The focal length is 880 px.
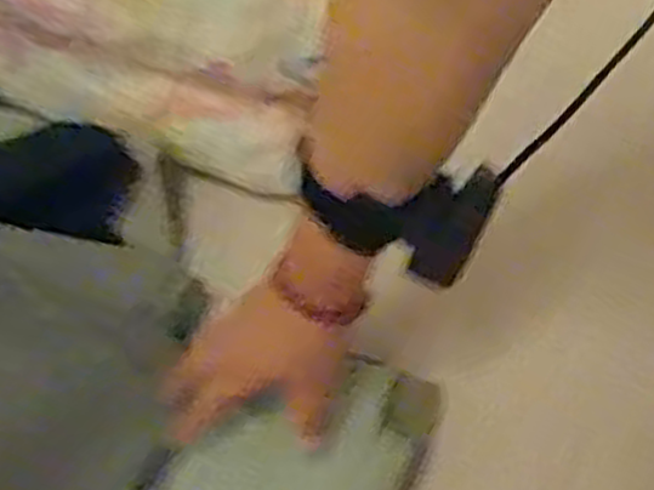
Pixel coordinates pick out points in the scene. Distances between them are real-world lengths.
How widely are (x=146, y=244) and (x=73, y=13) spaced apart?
6.15 inches

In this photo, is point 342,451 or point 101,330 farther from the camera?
point 101,330

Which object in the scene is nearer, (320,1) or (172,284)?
(320,1)

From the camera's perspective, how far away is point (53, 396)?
2.164 feet

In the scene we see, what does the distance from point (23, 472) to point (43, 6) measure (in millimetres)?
299

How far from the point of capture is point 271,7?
609 mm

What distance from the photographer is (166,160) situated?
704 mm

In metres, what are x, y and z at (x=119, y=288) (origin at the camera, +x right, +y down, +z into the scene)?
(-0.136, 0.033, 0.689)

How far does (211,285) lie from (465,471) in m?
0.233

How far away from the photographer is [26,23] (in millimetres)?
682

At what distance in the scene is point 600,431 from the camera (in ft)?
1.995

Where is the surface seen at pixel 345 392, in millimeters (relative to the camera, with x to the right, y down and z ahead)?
(14, 96, 587)

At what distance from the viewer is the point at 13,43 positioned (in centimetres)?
70.5

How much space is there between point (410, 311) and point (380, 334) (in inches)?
1.00

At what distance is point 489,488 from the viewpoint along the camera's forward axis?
0.602 m

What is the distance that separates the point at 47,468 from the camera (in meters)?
0.645

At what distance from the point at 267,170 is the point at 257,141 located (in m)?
0.024

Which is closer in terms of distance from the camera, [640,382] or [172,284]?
[640,382]

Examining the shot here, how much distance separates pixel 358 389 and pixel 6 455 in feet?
0.751

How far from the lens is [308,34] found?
615 millimetres

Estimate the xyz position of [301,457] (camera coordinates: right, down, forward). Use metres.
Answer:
(-0.014, 0.136, 0.579)
